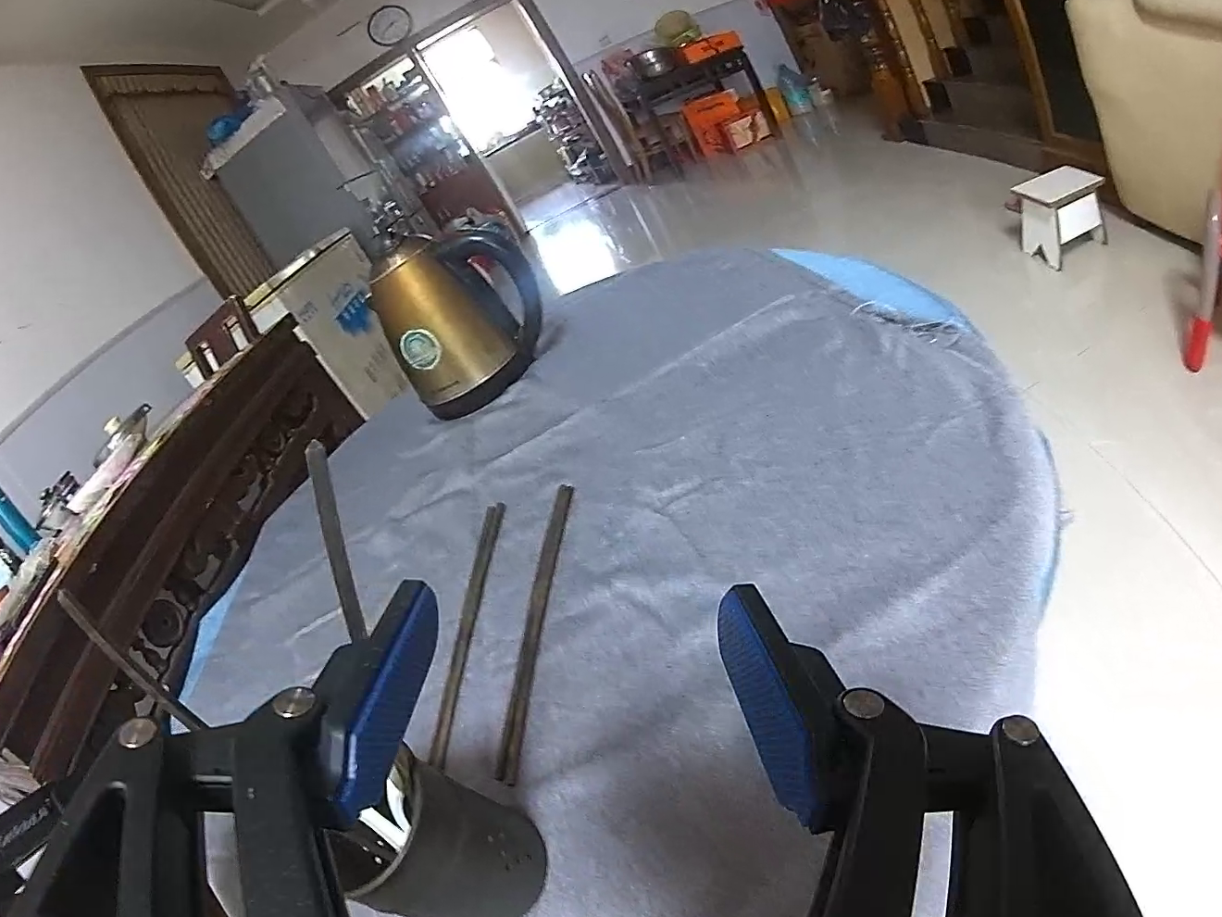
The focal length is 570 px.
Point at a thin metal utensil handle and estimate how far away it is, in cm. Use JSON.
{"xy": [513, 734], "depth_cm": 29.8}
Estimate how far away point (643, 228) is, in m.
3.120
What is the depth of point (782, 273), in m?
0.563
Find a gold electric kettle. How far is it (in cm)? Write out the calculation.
Location: (461, 350)
Edges: (426, 237), (503, 391)
Size in pixels = √((503 - 426)² + (391 - 237)²) = 172 px
Physical size ≈ 20.7 cm
Distance = focal length · physical size / size in pixels = 570 · 20.7 / 172 = 68.6 cm
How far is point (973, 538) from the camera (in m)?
0.243
